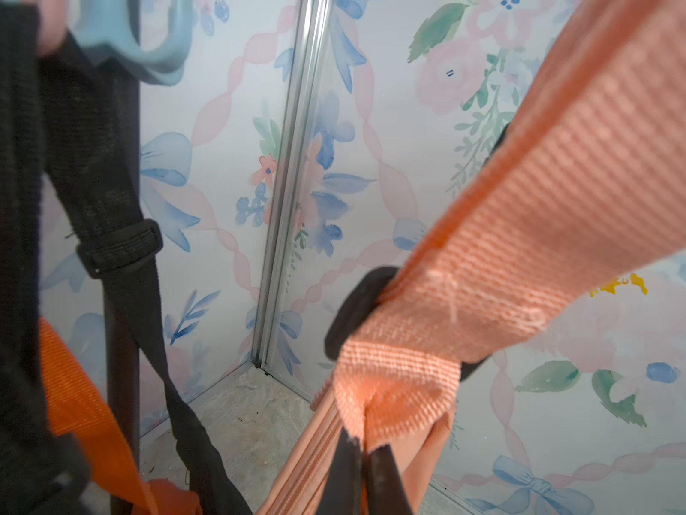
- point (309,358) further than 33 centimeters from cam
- Yep.
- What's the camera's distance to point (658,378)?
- Around 33.8 centimeters.
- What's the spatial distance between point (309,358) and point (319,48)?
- Around 54.6 centimeters.
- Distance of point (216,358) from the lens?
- Around 57.7 centimeters.
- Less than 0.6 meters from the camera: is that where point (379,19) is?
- Yep.
